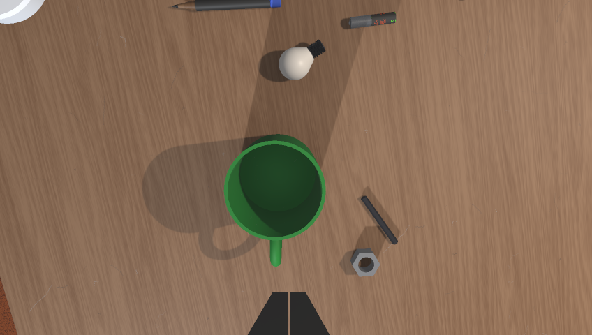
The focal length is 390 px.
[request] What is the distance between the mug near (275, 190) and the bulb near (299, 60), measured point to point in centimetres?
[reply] 13.4 centimeters.
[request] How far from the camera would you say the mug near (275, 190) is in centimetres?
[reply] 40.4 centimeters.
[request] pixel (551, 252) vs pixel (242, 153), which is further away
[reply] Pixel (551, 252).
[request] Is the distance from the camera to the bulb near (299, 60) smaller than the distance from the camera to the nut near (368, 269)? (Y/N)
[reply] Y.
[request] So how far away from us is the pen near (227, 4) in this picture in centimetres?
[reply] 37.0 centimeters.
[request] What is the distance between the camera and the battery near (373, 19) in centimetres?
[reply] 37.4 centimeters.
